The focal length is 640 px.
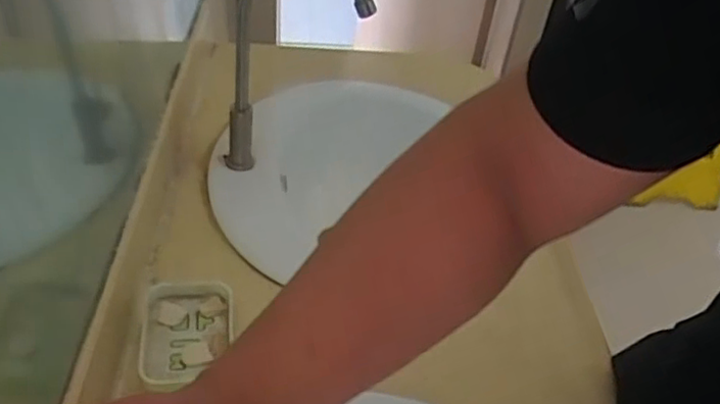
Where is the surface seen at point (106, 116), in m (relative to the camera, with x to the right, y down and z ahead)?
(-0.375, -0.127, 0.921)

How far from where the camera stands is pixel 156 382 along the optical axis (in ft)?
1.992

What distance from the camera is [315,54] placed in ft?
4.217

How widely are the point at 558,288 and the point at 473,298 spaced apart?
33.4cm

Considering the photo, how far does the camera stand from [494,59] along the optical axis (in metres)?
1.603

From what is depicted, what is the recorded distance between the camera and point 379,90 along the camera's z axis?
1.112m

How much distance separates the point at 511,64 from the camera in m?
1.610

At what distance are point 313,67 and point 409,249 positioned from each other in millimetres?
1034

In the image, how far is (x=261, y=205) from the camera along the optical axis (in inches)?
37.25

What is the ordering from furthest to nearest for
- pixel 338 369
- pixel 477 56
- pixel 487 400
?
pixel 477 56, pixel 487 400, pixel 338 369

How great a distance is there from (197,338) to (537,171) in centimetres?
43.3

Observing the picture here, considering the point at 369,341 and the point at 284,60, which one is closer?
the point at 369,341

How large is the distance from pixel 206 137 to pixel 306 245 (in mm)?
238

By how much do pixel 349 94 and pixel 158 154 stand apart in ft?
1.162

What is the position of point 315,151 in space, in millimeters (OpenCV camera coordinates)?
(-69, -76, 974)

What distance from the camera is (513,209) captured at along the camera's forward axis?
38.7cm

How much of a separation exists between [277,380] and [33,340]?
0.465 m

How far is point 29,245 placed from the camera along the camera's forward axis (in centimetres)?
76.9

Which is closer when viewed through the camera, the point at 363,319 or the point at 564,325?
the point at 363,319

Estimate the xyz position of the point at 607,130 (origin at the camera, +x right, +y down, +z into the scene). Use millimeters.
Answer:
(135, -39, 378)

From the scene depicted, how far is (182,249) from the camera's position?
2.653 ft

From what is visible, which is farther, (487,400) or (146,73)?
(146,73)

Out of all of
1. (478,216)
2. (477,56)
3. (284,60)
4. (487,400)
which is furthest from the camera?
(477,56)
